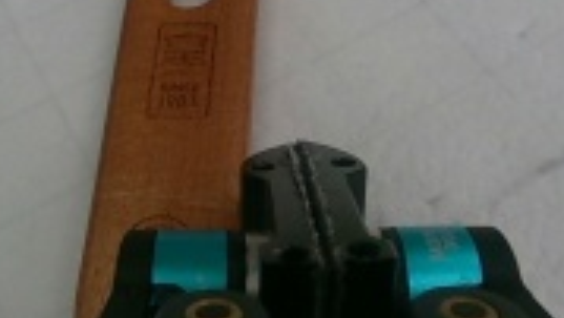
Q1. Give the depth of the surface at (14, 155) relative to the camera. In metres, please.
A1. I'd estimate 0.116 m.

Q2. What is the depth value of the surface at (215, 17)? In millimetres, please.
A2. It's about 127 mm away.

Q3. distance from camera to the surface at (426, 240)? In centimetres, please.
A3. Maybe 7.9 cm.

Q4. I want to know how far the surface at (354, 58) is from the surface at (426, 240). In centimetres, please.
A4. 5.4 cm

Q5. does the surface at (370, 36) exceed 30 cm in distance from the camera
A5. no

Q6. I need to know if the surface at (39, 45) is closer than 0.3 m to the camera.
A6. yes

